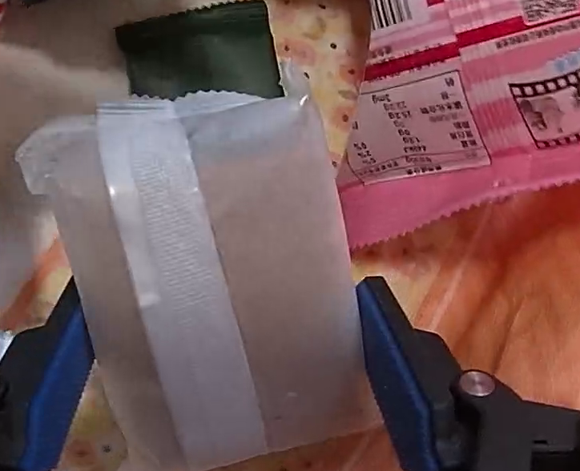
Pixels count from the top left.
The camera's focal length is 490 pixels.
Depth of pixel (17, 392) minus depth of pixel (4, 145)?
-6.4 centimeters
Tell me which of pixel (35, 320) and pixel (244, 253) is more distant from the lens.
pixel (35, 320)
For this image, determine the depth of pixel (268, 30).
14.6 centimeters
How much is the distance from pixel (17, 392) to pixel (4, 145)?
9.6 centimeters
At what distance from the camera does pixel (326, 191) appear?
10.4 centimeters
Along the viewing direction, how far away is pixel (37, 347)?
8.4 centimeters
